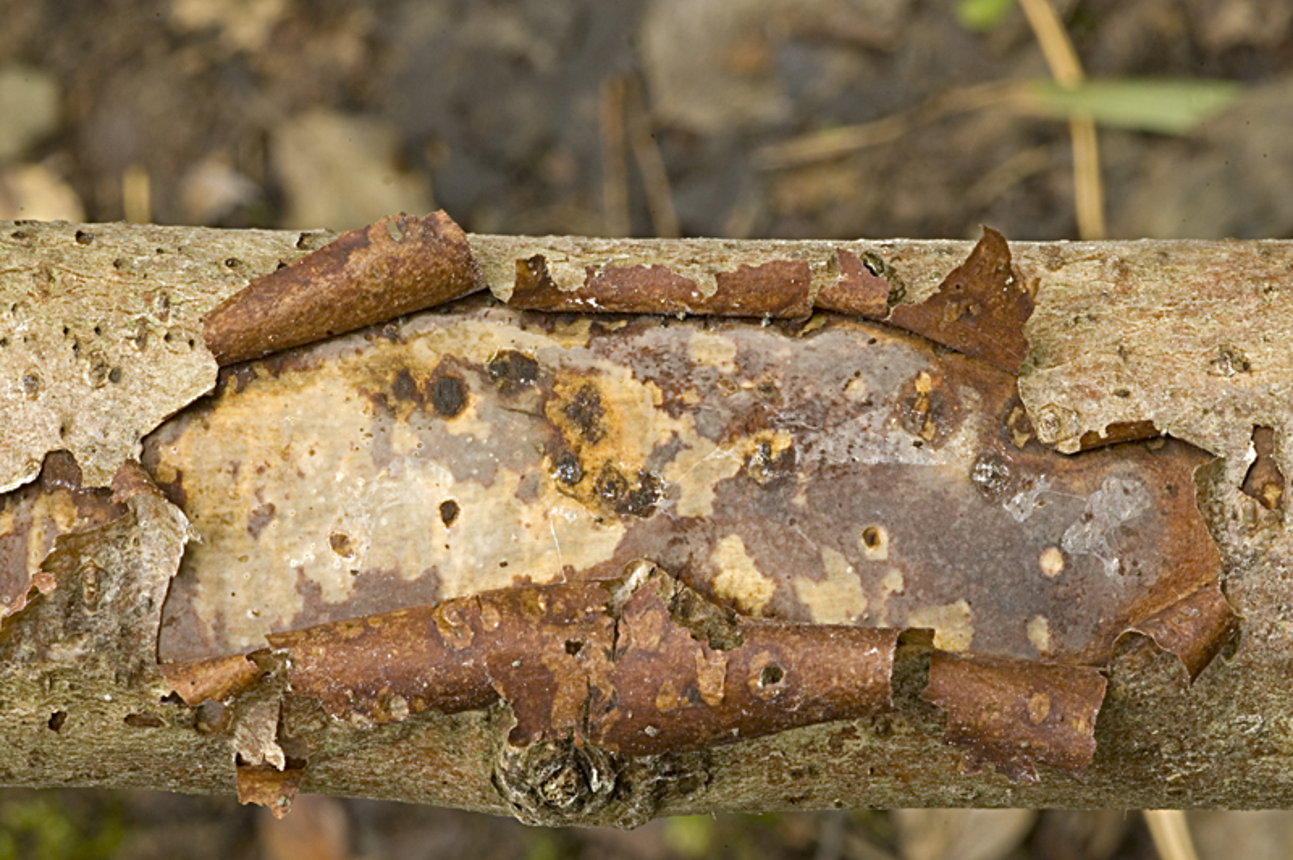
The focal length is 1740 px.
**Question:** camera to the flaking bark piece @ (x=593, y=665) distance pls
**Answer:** Roughly 12.1 cm

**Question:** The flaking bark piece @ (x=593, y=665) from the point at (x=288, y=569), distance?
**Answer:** Roughly 2.3 cm

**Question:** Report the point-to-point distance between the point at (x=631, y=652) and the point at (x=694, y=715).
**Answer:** Roughly 0.6 cm

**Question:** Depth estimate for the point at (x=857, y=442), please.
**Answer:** Roughly 12.5 cm

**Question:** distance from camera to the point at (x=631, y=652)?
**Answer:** Roughly 12.1 cm

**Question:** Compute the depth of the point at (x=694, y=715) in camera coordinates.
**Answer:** Roughly 12.2 cm

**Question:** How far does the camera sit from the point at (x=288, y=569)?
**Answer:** Roughly 12.5 cm

